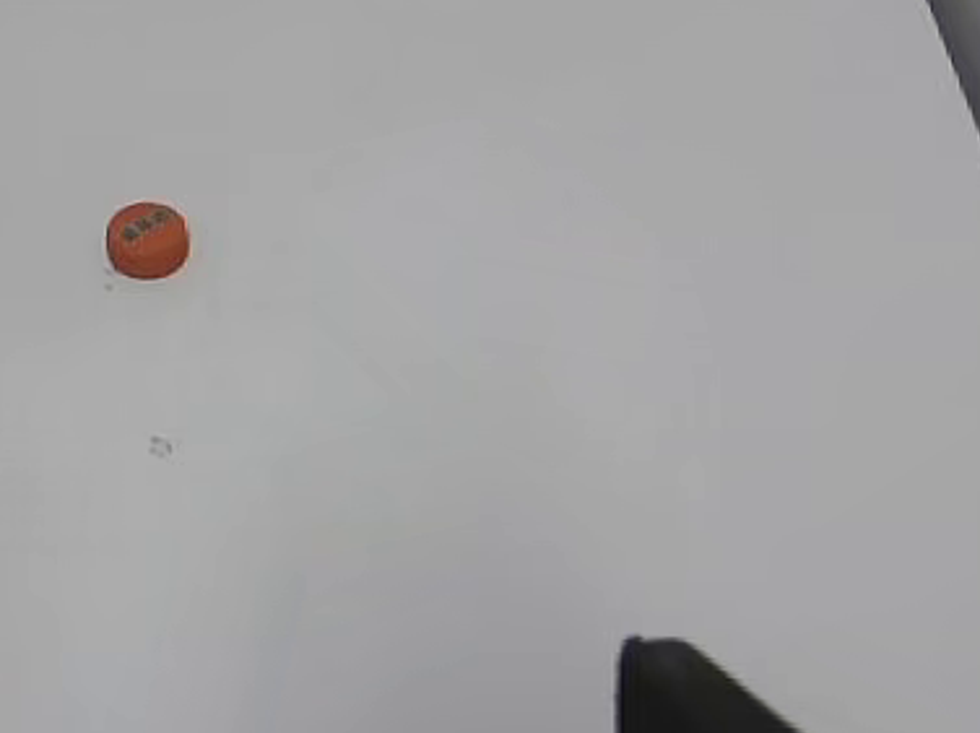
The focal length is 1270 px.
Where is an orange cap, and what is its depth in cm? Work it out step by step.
Pixel: (146, 243)
Endpoints: (107, 241), (188, 241)
Size in pixels = 188 − 107 = 81 px
Real size ≈ 2.8 cm
Distance = focal length × real size / size in pixels = 1270 × 2.8 / 81 = 43.9 cm
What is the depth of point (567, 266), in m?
0.47
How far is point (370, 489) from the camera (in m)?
0.41
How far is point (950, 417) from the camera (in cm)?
44.5
